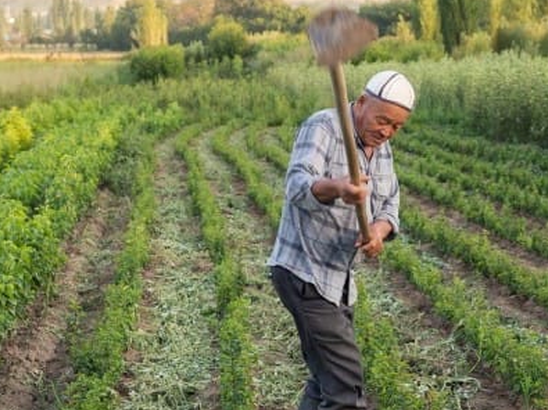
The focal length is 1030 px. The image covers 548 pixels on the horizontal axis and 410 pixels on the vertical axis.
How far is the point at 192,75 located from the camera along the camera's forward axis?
1700 inches

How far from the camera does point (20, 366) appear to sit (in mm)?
7813

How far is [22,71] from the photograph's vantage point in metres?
36.9

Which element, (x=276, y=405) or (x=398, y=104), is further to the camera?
(x=276, y=405)

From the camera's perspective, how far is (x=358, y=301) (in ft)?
27.8

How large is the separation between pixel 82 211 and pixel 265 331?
6.09 metres

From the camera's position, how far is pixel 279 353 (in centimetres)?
779

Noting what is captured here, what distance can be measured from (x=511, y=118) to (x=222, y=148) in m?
5.87

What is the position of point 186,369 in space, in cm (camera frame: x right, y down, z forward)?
(-63, 119, 753)

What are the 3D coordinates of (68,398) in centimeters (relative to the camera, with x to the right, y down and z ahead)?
(-134, 127, 688)

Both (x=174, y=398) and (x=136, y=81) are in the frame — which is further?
(x=136, y=81)

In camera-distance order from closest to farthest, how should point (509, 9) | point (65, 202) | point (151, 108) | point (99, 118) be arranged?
point (65, 202) < point (99, 118) < point (151, 108) < point (509, 9)

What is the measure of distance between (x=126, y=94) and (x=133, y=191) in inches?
658

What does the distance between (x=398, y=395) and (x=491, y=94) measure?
1587 centimetres

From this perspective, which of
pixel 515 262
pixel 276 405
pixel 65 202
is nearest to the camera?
pixel 276 405

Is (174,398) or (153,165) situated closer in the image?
(174,398)

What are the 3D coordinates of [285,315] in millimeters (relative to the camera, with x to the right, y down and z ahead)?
(98, 946, 8847)

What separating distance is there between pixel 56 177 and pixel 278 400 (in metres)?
6.17

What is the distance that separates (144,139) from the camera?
851 inches

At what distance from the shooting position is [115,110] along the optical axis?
25.2m

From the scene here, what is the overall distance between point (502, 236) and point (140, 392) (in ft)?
18.6

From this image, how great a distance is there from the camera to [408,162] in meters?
18.2

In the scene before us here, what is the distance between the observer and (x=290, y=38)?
6189cm
